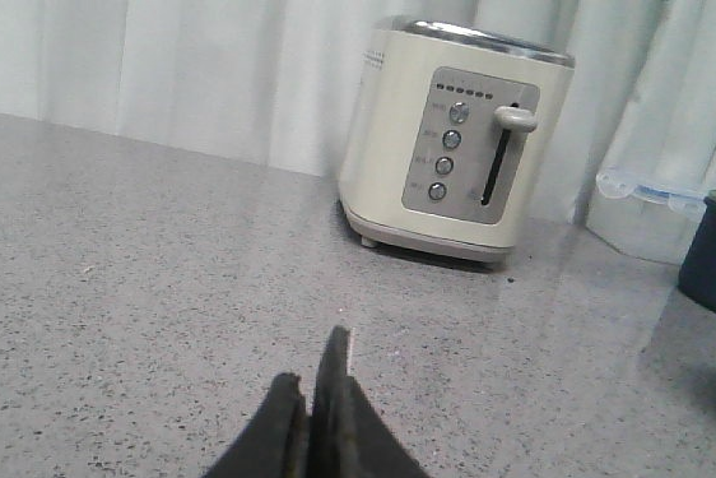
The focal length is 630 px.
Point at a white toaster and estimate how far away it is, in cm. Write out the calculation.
Position in the image: (460, 105)
Edge pixels: (427, 251), (476, 31)
Size in pixels = √((476 − 427)² + (251 − 31)²) = 225 px
True size ≈ 16.7 cm
Depth = focal length × true size / size in pixels = 630 × 16.7 / 225 = 46.8 cm
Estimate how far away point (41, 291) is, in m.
0.35
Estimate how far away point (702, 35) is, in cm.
70.4
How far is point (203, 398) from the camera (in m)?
0.28
